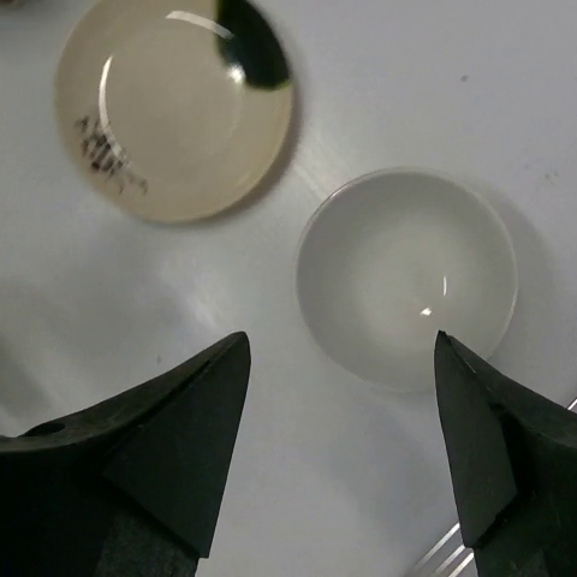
Prompt: Give the along-axis distance from the fingertip plane to the bowl at (408, 259). Reply in plain English.
Response: The along-axis distance from the fingertips to the bowl at (408, 259) works out to 12.6 centimeters.

Prompt: Is the bowl at (408, 259) on the gripper's line, within 5 centimeters?
Response: Nope

Prompt: lateral delta fingertips to the cream plate at (174, 95)
Reply in plain English.
Response: To be in line with the cream plate at (174, 95), the fingertips should slide 11.4 centimeters left.

Prompt: depth of the cream plate at (174, 95)
Reply in plain English.
Response: In camera coordinates, the cream plate at (174, 95) has a depth of 30.4 centimeters.

